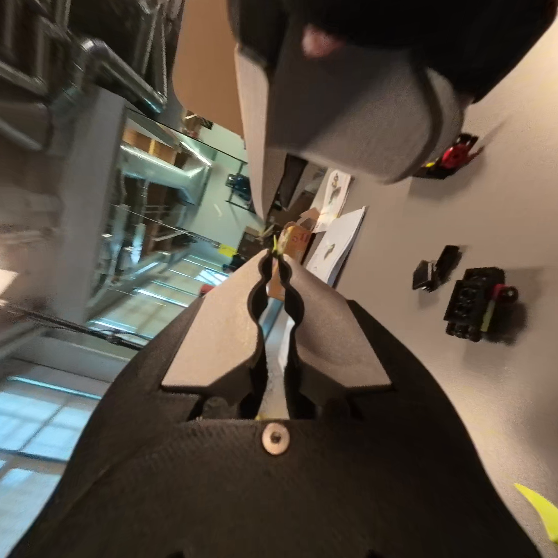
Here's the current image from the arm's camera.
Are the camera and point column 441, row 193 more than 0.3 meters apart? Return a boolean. False
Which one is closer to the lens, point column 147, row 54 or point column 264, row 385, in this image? Looking at point column 147, row 54 and point column 264, row 385, what sits nearer the lens is point column 264, row 385.
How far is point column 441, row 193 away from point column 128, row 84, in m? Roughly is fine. Measured point to point, point column 441, row 193 and point column 128, row 84 are 3.4 meters apart.
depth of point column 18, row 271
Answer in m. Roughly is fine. In camera coordinates, point column 18, row 271 has a depth of 2.6 meters.
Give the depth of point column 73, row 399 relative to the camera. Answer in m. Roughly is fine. The camera is separated from point column 73, row 399 by 2.8 meters.
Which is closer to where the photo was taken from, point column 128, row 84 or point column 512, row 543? The nearer to the camera, of point column 128, row 84 and point column 512, row 543, is point column 512, row 543.
